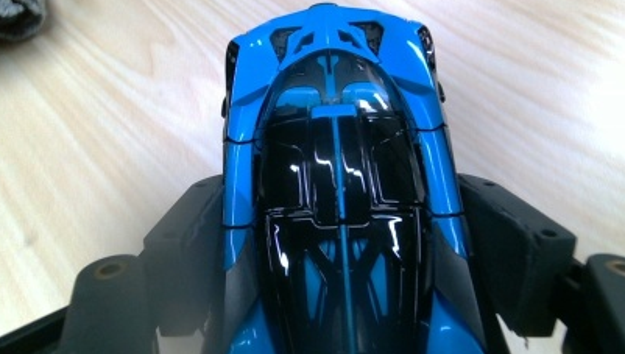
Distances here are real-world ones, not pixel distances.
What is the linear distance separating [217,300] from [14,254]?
124mm

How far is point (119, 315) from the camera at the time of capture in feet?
0.162

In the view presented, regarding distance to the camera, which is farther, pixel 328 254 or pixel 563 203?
pixel 563 203

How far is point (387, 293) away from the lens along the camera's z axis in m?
0.073

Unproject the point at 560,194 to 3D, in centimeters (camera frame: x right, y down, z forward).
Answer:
(10.4, 0.7, 14.2)

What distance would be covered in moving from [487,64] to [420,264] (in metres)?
0.139

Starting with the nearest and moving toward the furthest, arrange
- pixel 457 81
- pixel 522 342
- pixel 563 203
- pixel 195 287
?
1. pixel 195 287
2. pixel 522 342
3. pixel 563 203
4. pixel 457 81

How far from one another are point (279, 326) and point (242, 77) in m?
0.063

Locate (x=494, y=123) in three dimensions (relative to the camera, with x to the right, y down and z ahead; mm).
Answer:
(84, -24, 156)

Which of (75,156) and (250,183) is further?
(75,156)

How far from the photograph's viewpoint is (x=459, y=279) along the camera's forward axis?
72 millimetres

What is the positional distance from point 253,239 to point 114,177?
109 millimetres

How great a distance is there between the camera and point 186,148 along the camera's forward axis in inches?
6.16

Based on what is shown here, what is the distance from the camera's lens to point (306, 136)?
0.265 feet

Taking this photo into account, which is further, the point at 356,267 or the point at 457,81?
the point at 457,81

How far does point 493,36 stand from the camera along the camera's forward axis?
6.99 inches

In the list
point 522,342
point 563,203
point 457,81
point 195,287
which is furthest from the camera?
point 457,81

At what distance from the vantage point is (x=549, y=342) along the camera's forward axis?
4.12 inches

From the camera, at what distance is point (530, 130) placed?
154 millimetres

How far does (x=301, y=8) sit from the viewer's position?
0.191 metres

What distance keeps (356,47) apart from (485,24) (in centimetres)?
13.2

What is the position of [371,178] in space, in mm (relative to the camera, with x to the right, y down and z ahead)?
(14, 0, 78)

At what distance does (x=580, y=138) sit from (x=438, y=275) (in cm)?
12.8
